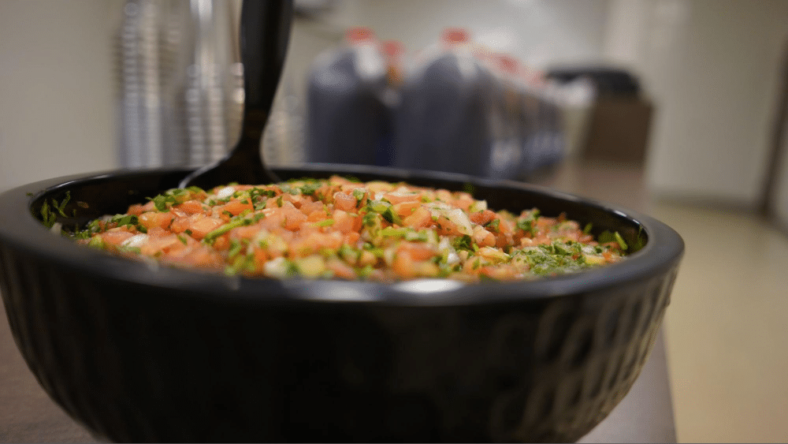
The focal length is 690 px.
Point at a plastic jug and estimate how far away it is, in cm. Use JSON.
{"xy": [446, 110], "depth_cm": 110.5}
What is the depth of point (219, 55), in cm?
95.6
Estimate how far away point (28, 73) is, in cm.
117.8
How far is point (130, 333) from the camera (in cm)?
39.4
